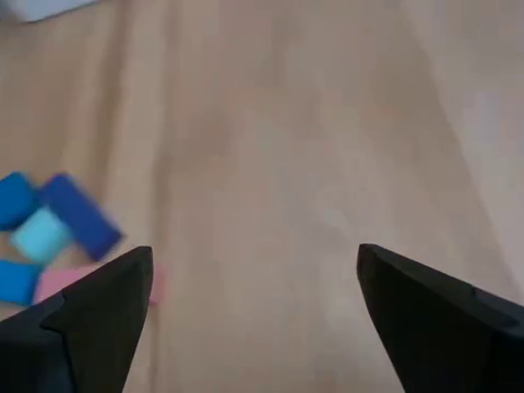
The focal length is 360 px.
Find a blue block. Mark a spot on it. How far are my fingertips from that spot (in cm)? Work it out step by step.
Where the fingertips would meet: at (257, 258), depth ≈ 10.9 cm
Blue block: at (94, 230), depth ≈ 22.7 cm
Ahead = object depth - fingertip depth = 22.7 - 10.9 = 11.8 cm
Right of the fingertips ≈ -9.3 cm
Down from the fingertips ≈ 0.2 cm
Straight-line distance = √(ahead² + right² + down²) = √(11.8² + (-9.3)² + 0.2²) = 15.0 cm
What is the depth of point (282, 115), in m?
0.251
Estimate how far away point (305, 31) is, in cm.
28.3
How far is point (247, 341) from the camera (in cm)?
19.0
